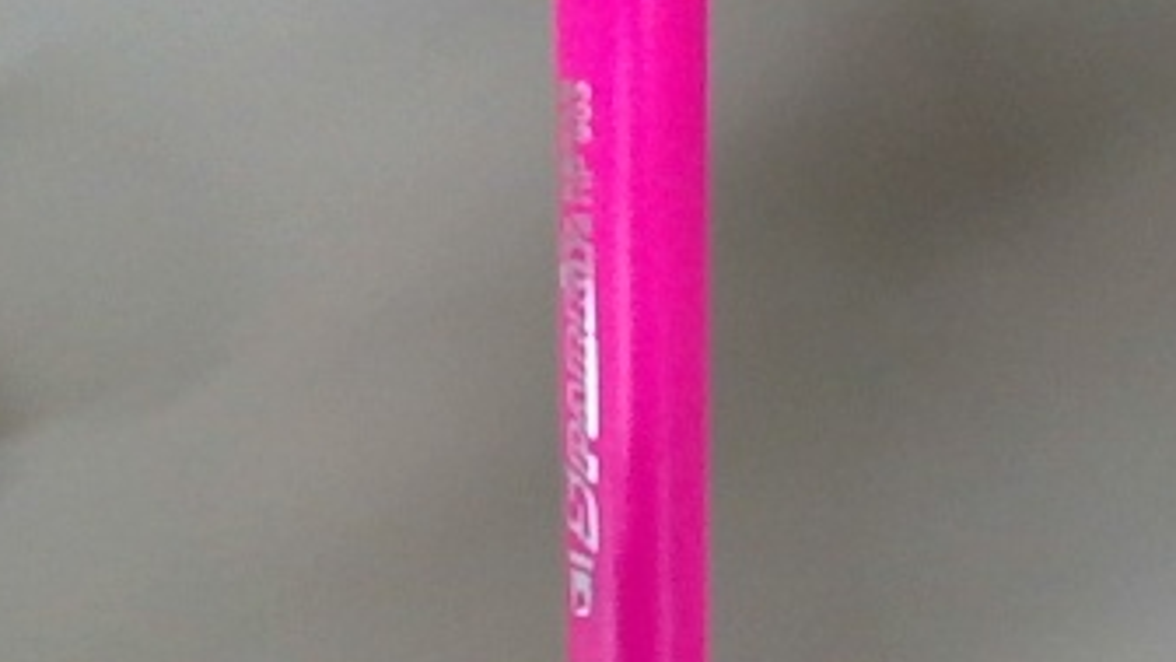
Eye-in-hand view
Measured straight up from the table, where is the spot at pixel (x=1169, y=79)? It's 0.000m up.
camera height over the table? The camera is at 0.327m.
